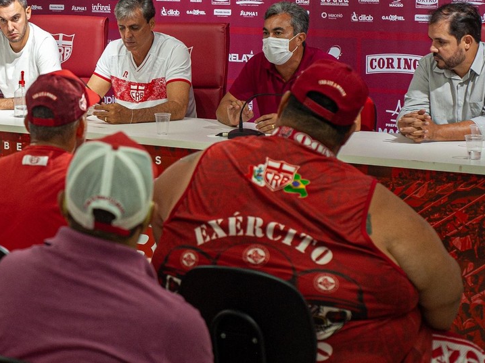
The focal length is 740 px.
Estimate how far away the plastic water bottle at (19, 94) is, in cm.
308.8
